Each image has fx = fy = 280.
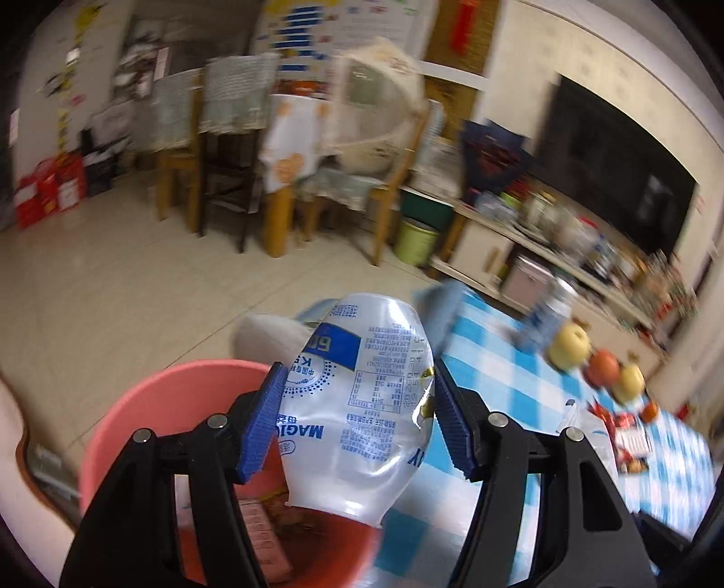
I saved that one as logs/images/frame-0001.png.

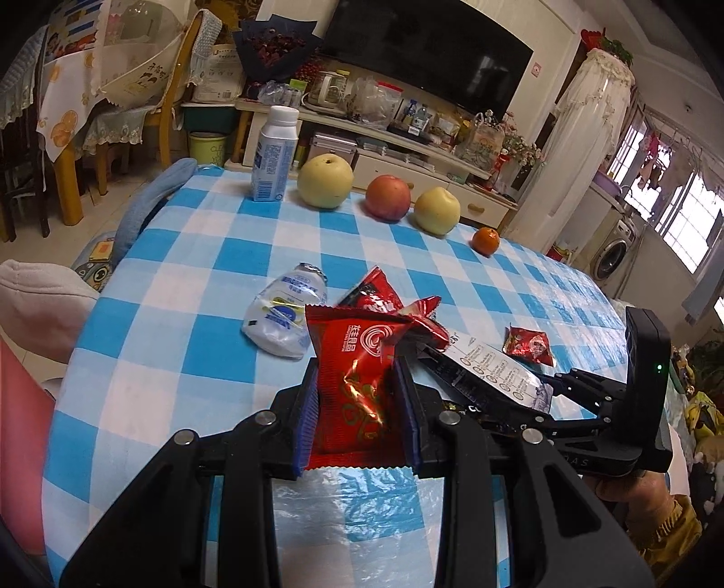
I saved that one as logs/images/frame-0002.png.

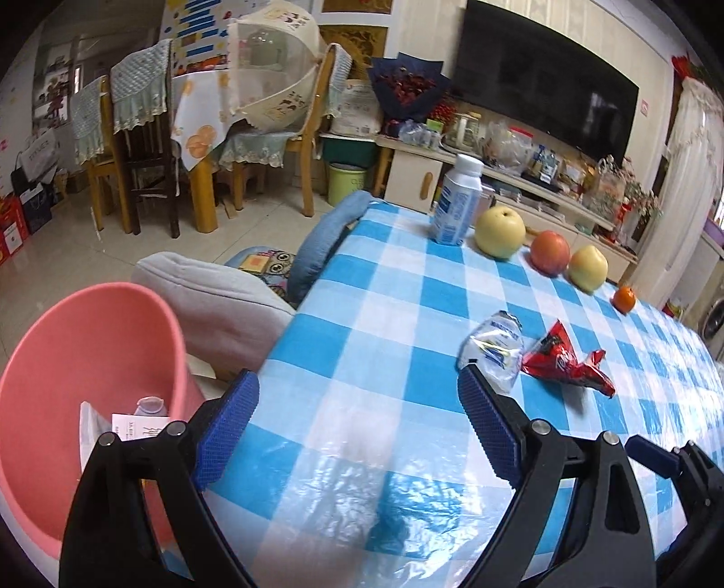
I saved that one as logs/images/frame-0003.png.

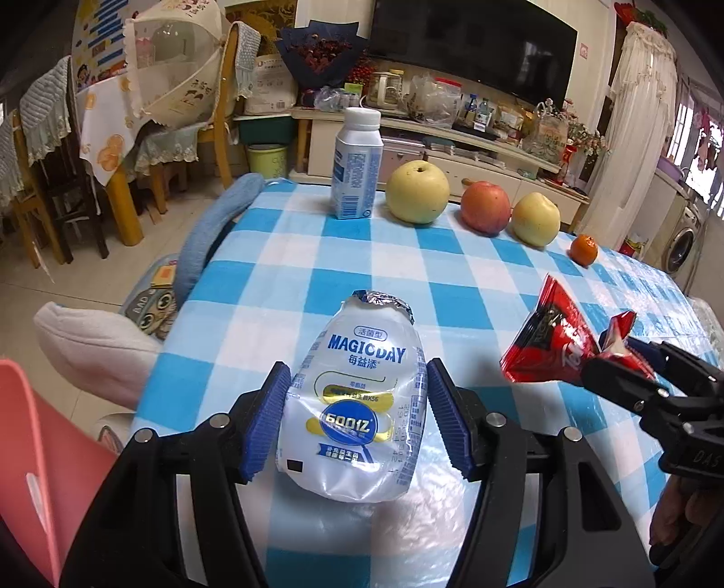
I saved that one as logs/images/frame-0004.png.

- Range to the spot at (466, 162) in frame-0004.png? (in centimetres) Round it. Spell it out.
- one hundred nineteen centimetres
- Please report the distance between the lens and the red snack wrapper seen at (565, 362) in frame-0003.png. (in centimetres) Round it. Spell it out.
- twenty centimetres
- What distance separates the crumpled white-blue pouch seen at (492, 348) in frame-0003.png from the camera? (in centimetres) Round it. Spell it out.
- twenty-two centimetres
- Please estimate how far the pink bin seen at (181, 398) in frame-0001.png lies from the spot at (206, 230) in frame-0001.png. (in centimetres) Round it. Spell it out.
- one hundred forty-nine centimetres
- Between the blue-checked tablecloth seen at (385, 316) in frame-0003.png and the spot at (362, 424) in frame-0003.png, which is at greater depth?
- the blue-checked tablecloth seen at (385, 316) in frame-0003.png
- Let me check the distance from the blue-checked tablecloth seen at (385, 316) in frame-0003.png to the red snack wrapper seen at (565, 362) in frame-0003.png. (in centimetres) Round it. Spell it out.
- eighteen centimetres
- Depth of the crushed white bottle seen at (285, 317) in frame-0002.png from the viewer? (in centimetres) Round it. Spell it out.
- twenty-one centimetres
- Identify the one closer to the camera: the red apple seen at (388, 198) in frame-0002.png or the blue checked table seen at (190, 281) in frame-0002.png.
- the blue checked table
